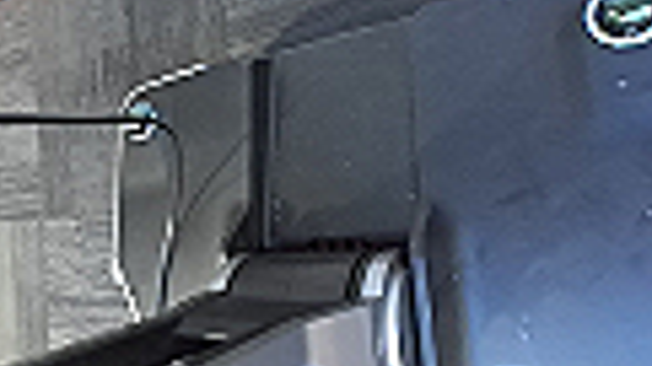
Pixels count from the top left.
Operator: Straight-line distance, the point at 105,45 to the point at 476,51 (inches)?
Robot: 34.6 in
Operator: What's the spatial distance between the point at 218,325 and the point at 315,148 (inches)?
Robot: 10.5 in
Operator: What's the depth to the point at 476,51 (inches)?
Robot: 17.9 in
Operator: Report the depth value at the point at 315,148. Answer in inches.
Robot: 21.7 in
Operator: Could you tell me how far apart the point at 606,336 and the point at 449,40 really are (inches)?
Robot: 11.1 in
